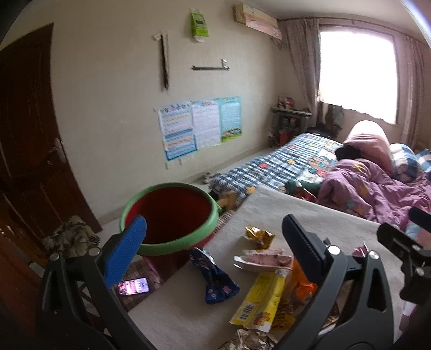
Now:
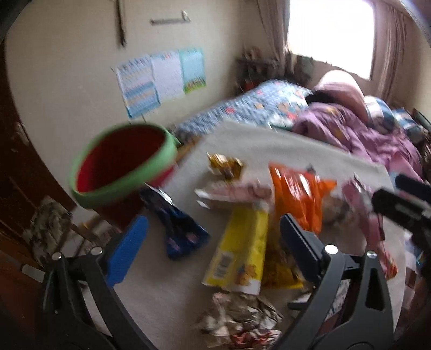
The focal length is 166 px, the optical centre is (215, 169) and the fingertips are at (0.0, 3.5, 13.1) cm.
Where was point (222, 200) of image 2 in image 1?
[253, 264]
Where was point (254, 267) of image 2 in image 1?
[269, 314]
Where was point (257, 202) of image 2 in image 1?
[278, 268]
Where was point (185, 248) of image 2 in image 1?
[220, 296]
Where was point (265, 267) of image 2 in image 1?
[276, 315]
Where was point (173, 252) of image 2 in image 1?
[211, 299]
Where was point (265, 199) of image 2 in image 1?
[285, 265]
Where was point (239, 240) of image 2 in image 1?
[261, 295]
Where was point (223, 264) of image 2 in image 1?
[247, 310]
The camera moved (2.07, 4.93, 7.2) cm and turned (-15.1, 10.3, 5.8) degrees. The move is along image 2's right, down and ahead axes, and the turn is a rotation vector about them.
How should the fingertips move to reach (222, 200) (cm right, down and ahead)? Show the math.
Match in image 1: (253, 264)
Lens distortion: too large to triangulate
Depth by eye: about 22.7 cm
Right of the camera: about 1.1 cm
Down from the camera: about 4.3 cm
Offset = (right, down, depth) - fingertips = (1.1, 4.3, 22.7) - (0.0, 3.5, 13.1) = (1.1, 0.8, 9.6) cm
Between the fingers? no
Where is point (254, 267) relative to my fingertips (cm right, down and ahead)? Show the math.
Match in image 1: (269, 314)
Lens distortion: too large to triangulate
Depth by eye: about 14.1 cm
Right of the camera: about 3.9 cm
Down from the camera: about 9.8 cm
Offset = (right, down, depth) - fingertips = (3.9, 9.8, 14.1) - (0.0, 3.5, 13.1) = (3.9, 6.3, 1.0) cm
Between the fingers? no
